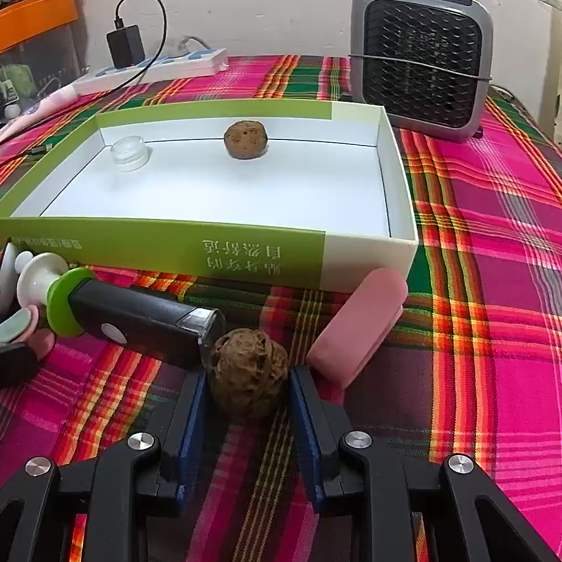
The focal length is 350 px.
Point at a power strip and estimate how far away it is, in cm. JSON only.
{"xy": [158, 68], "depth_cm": 40.2}
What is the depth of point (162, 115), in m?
0.250
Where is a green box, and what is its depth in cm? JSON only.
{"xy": [158, 233], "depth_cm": 14.8}
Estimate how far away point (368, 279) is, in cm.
12.4
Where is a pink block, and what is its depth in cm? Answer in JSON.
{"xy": [359, 333], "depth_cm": 11.4}
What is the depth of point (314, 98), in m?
0.308
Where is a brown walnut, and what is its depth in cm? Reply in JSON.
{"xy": [247, 375], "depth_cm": 10.7}
